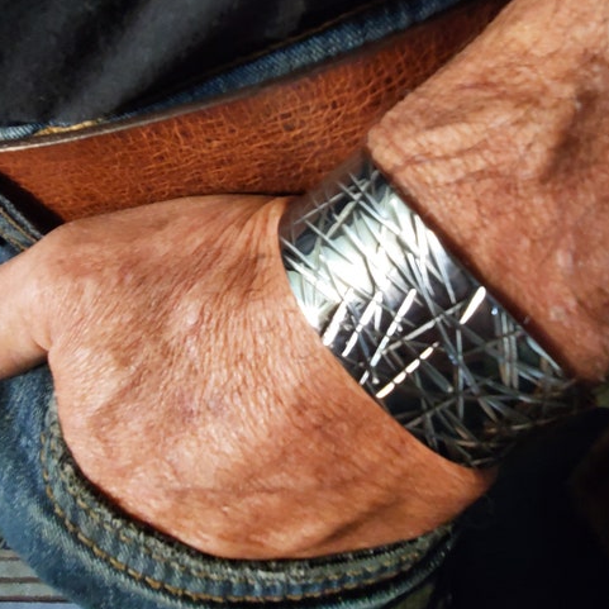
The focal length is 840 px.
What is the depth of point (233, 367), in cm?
17.8
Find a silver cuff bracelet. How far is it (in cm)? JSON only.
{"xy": [417, 320], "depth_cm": 16.5}
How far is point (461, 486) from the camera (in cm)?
17.2
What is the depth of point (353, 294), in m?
0.169
